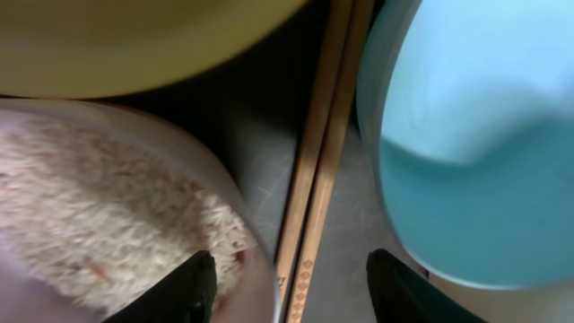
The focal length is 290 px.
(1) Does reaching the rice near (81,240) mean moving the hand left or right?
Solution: left
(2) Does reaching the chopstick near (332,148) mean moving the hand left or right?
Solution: right
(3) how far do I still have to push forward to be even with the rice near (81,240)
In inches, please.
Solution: 0.7
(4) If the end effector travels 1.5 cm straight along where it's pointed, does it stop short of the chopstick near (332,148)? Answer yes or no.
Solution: yes
